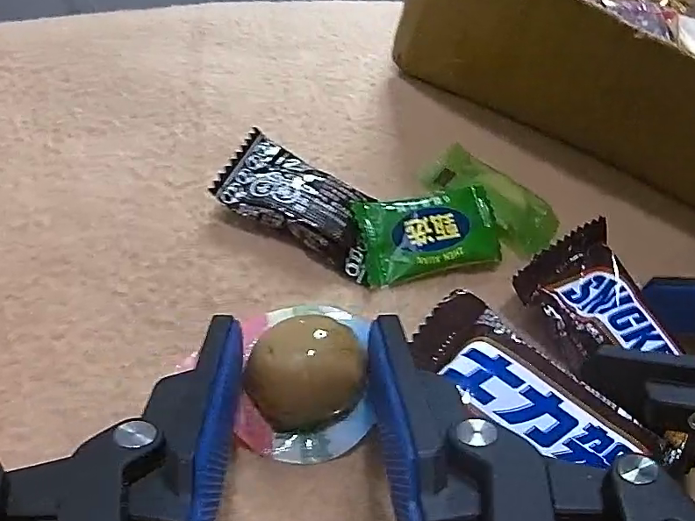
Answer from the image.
Input: If the green packet at <440, 232> and the round brown sweet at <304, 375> were packed in a box in reverse order from how the photo shows them, which side would the round brown sweet be on, left or right?
A. right
B. left
Output: A
Input: Looking from the camera, where would a wedge on the green packet at <440, 232> stop it from drifting sideways into the round brown sweet, left or right?
A. left
B. right
Output: A
Input: If you swept your eyes up from the bottom edge of the picture, which of the green packet at <440, 232> or the round brown sweet would you come to first?
A. the round brown sweet
B. the green packet
Output: A
